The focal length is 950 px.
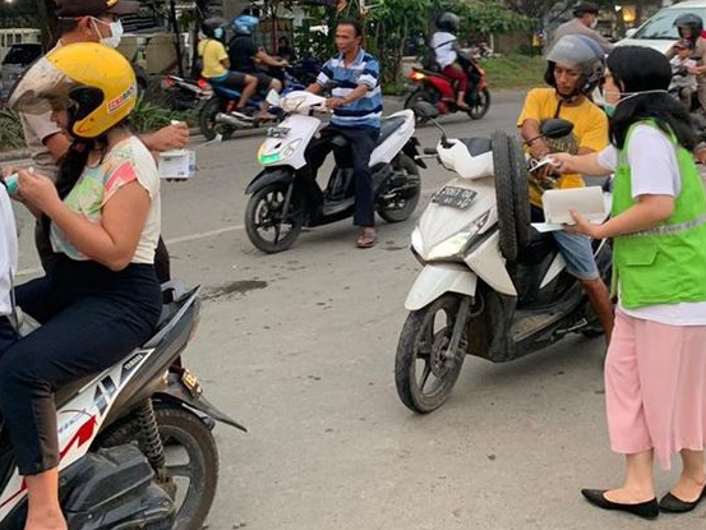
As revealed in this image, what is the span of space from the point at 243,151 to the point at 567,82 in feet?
23.7

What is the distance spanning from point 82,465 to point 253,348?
7.31 ft

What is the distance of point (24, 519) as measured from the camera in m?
2.41

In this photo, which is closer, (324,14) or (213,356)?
(213,356)

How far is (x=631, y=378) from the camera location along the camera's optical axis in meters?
3.12

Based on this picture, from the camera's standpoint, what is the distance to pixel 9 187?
98.6 inches

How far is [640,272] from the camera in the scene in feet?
9.89

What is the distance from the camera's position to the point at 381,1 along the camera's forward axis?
15938 millimetres

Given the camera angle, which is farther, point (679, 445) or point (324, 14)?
point (324, 14)

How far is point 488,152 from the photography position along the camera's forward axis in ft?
13.0

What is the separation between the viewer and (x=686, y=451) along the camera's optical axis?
315cm

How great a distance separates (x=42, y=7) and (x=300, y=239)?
10.5m

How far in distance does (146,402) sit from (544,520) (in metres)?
1.36

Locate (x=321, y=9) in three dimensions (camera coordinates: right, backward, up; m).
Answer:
(-0.60, -17.77, 4.78)

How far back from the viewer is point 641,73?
2943mm

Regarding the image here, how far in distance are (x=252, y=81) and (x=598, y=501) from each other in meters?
9.88

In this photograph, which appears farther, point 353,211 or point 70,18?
point 353,211

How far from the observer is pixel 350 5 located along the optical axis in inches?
628

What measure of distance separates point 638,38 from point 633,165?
1146 centimetres

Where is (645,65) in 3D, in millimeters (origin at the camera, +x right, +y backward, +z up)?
(907, -2947, 618)

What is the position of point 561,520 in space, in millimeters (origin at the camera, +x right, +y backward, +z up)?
(676, -3117, -829)

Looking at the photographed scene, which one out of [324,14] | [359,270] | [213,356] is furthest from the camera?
[324,14]

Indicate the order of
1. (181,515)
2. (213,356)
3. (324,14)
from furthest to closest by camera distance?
(324,14)
(213,356)
(181,515)
